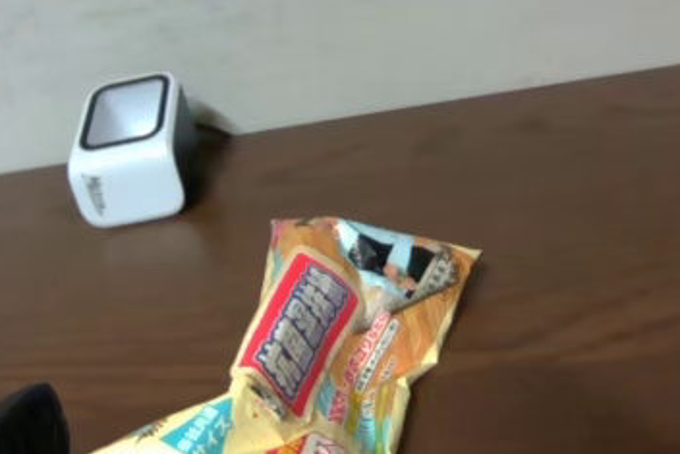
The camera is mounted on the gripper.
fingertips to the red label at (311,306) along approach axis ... 0.184m.
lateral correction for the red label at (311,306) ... Left.
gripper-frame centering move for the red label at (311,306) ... 0.029m to the left; 0.103m down.
